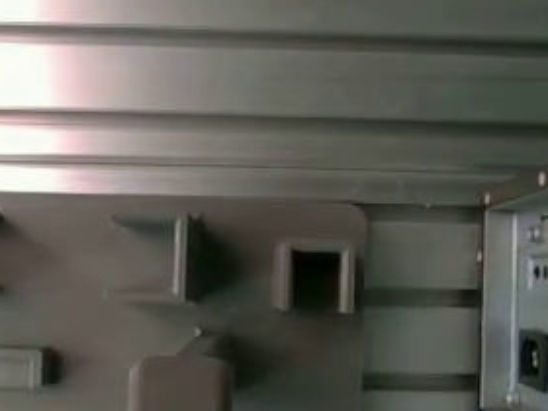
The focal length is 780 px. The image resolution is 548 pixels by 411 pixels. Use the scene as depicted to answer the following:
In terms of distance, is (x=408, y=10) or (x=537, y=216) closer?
(x=537, y=216)

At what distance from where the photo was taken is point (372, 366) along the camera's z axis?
1.182ft

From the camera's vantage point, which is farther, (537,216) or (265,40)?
(265,40)

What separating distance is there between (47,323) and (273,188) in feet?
0.398

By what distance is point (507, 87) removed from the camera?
0.373m

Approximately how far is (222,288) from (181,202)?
1.75 inches

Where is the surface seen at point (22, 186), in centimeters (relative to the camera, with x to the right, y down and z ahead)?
(-11.8, -0.8, 36.8)

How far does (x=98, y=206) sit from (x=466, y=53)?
0.187 meters

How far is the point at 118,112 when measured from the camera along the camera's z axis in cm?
37.2

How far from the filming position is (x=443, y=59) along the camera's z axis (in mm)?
374

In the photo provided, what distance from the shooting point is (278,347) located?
35.4 cm

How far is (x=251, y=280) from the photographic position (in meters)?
0.357

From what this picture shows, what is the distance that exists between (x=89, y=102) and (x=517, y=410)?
0.794 ft

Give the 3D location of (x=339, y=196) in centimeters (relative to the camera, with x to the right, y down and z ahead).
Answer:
(3.1, -0.4, 36.8)

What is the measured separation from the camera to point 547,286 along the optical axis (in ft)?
1.031

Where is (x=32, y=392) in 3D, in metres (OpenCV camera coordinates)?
(-0.111, 0.086, 0.351)

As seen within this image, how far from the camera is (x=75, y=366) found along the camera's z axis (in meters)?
0.353

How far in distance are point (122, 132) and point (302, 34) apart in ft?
0.316

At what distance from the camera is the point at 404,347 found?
0.361 meters

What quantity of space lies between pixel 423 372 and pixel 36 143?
0.212 metres
